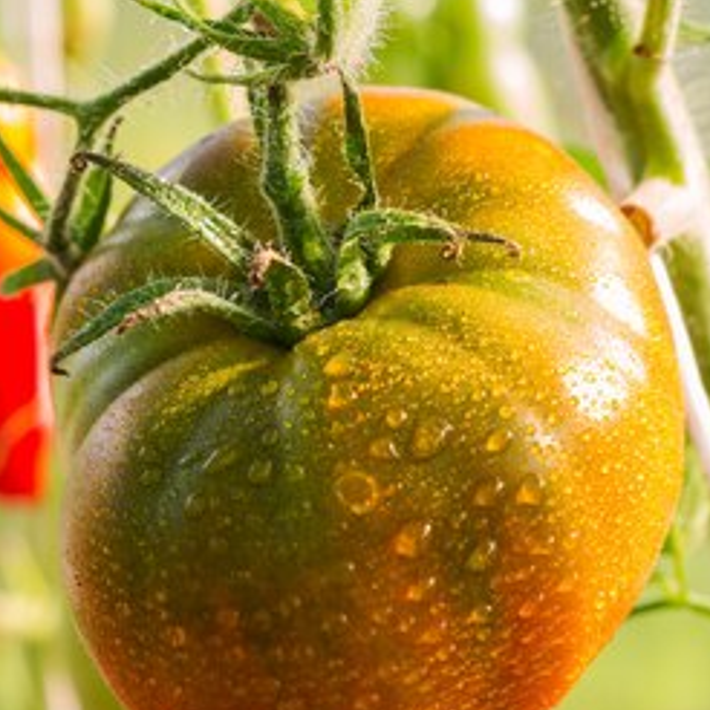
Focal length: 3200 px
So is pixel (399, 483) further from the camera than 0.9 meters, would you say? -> No
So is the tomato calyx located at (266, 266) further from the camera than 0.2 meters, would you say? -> Yes
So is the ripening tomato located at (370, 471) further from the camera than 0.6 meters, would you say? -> No
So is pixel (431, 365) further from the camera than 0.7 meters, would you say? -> No
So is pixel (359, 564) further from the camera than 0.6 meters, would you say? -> No
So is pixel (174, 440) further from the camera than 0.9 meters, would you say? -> No
